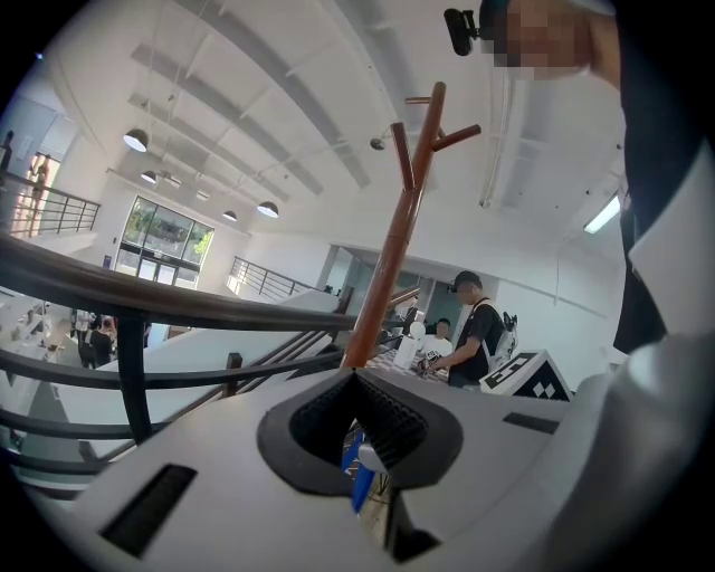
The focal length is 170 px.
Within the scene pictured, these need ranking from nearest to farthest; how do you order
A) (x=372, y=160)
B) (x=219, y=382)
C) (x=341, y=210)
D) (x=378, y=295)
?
(x=378, y=295) → (x=219, y=382) → (x=372, y=160) → (x=341, y=210)

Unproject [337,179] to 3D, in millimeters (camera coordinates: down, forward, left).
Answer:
(-2526, 3555, 381)

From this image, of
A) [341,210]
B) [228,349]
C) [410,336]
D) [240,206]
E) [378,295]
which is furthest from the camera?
[240,206]

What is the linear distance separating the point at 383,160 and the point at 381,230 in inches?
53.87

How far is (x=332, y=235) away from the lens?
3.850 metres

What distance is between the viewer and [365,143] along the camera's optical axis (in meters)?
2.430

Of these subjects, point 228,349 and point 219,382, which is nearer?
point 219,382

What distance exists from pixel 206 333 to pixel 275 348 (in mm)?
1032

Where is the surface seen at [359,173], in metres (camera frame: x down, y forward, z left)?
(-2.445, 3.239, -0.108)

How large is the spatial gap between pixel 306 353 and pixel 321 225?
3012mm

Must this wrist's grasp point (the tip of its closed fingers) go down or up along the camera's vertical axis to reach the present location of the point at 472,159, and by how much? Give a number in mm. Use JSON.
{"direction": "up", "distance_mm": 1959}

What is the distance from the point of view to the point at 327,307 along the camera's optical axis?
9.755 ft

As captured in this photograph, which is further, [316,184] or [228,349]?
[316,184]

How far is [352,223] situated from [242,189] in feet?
12.600

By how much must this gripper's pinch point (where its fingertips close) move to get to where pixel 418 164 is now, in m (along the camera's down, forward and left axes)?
(-0.240, 0.105, -0.090)

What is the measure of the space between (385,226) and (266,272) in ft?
11.799

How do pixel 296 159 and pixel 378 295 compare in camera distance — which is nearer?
pixel 378 295

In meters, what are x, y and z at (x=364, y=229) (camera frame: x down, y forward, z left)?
(-1.217, 3.475, -0.225)

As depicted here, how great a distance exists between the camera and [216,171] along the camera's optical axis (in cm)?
342.5

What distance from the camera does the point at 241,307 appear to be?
1.319ft

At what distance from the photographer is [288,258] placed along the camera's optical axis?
14.367 feet

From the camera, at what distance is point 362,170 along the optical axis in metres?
3.150

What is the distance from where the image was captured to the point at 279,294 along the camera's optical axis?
14.067 feet

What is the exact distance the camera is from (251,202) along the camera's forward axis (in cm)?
483.3

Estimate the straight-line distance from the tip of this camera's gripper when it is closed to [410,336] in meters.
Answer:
1.235

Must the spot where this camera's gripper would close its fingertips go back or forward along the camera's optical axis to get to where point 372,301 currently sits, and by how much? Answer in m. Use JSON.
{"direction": "forward", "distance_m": 0.093}

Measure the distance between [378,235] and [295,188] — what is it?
2.768 metres
